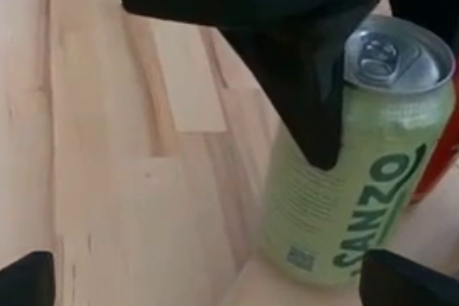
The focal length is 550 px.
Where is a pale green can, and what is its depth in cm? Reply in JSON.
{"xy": [351, 163], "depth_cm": 21.6}
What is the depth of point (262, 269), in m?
0.301
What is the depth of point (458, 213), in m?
0.351
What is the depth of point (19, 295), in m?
0.085
